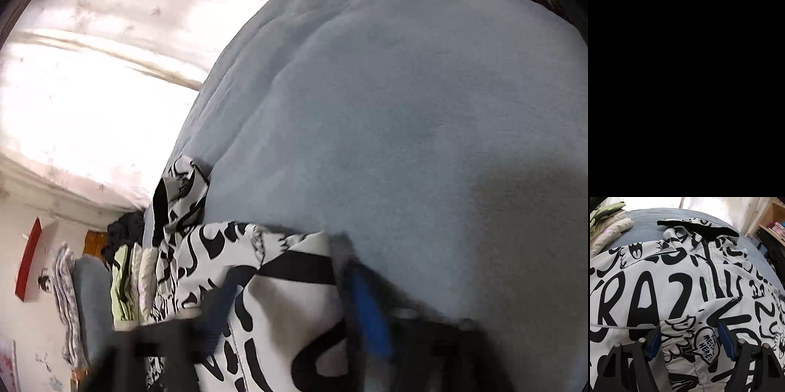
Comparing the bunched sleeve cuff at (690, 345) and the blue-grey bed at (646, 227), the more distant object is the blue-grey bed.
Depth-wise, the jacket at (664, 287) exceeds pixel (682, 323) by 3 cm.
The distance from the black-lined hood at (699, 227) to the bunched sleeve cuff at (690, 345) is 29 cm.
